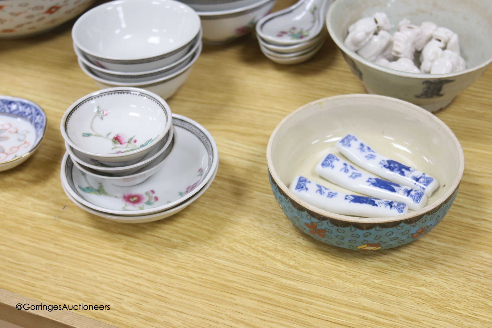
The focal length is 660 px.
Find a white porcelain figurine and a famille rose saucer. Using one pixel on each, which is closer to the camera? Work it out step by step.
White porcelain figurine: at (365, 30), depth ~ 59.7 cm
Famille rose saucer: at (158, 186), depth ~ 53.9 cm
Comparison: 53.9 < 59.7
Answer: famille rose saucer
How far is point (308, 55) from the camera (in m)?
0.665
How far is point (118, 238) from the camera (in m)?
0.520
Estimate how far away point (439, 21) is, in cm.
63.5
